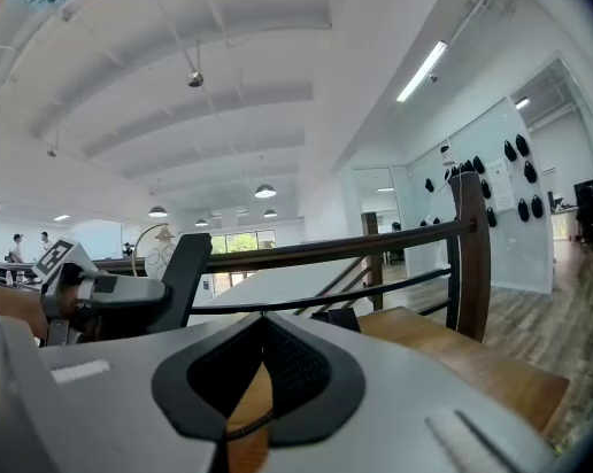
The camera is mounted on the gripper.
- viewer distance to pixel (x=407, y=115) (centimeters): 285.7
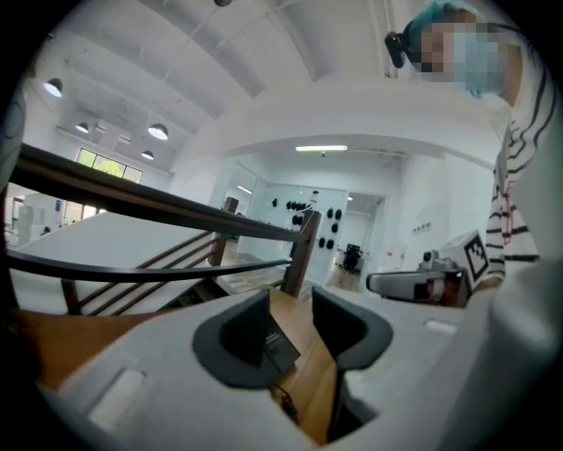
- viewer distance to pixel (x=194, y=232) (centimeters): 169.8
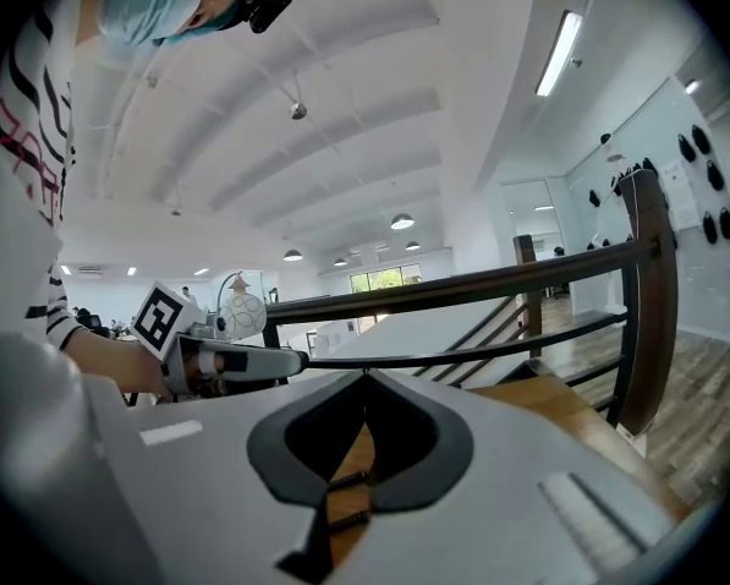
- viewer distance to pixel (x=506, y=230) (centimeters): 243.3
